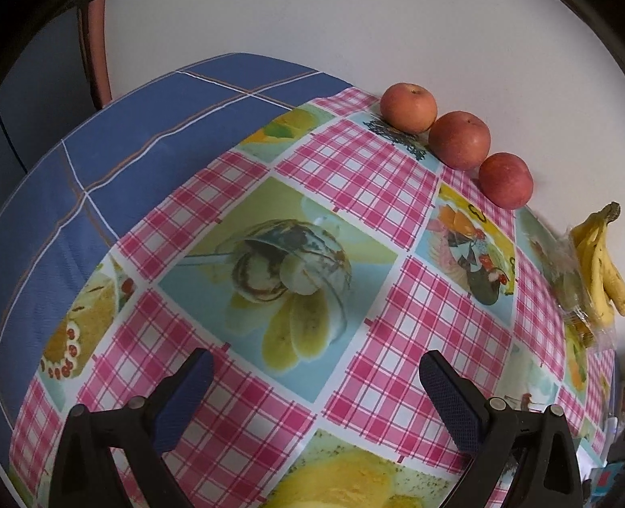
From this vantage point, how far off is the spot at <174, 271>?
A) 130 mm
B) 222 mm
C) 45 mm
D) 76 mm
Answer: A) 130 mm
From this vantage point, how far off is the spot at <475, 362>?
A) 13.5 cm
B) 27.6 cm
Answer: A) 13.5 cm
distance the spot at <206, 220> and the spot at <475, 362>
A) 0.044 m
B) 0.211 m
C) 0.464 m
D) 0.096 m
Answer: B) 0.211 m
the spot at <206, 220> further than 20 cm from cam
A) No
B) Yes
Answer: A) No
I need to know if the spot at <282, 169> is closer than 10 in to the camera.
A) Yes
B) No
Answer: A) Yes
